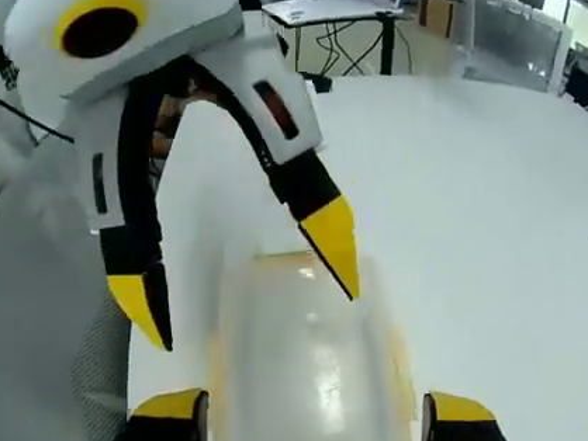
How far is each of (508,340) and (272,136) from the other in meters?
0.27

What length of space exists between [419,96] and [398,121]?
0.13 m

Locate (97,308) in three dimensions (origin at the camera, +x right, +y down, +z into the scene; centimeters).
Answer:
(-21.5, 8.9, 26.1)

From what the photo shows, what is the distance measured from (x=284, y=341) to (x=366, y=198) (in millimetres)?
187

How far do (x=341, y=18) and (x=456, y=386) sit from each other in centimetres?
66.4

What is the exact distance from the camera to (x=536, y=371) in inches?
6.96

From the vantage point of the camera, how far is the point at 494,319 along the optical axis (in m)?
0.22

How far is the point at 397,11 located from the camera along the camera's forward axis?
1.666ft

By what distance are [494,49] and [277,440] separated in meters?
1.42

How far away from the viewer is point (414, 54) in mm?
2612

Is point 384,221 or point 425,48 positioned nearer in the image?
point 384,221

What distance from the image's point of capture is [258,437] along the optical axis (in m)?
0.18

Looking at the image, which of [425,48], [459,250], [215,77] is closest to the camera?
[215,77]

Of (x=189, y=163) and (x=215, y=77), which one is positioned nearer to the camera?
(x=215, y=77)

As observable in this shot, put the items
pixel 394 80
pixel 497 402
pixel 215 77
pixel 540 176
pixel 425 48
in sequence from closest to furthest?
pixel 215 77
pixel 497 402
pixel 540 176
pixel 394 80
pixel 425 48

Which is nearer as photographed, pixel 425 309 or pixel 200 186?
pixel 425 309

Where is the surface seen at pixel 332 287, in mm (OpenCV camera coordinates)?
(35, 61, 264)

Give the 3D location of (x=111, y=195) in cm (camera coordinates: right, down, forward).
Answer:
(-8.2, -1.3, 11.6)

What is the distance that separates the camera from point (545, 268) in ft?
0.80

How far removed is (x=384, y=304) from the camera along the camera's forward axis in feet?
0.81

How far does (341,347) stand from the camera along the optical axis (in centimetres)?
22.6

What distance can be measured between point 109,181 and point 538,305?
36.5 centimetres

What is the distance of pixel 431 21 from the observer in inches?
134.56
